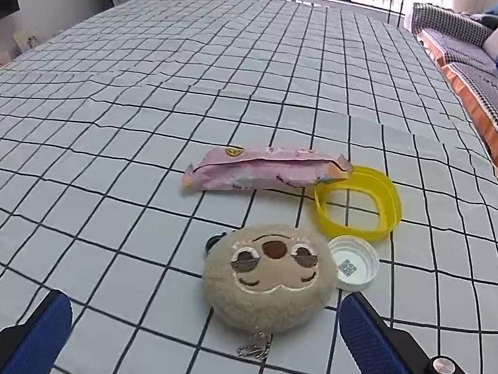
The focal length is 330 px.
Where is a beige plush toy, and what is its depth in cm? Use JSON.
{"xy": [269, 277], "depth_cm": 16.8}
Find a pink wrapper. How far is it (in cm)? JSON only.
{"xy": [264, 168], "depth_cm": 25.1}
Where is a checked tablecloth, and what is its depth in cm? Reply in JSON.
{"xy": [42, 162], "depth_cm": 30.9}
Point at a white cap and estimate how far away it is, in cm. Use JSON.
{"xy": [354, 269], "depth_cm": 21.4}
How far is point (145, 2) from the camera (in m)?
0.829
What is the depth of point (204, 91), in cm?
39.7
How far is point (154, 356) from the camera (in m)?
0.177
